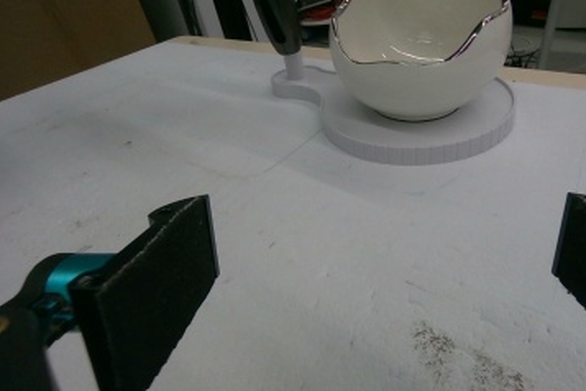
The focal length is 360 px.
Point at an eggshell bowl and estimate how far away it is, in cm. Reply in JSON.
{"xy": [419, 48], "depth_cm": 30.5}
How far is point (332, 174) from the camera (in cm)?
26.0
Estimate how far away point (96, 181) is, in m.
0.29
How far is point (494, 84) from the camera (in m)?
0.31
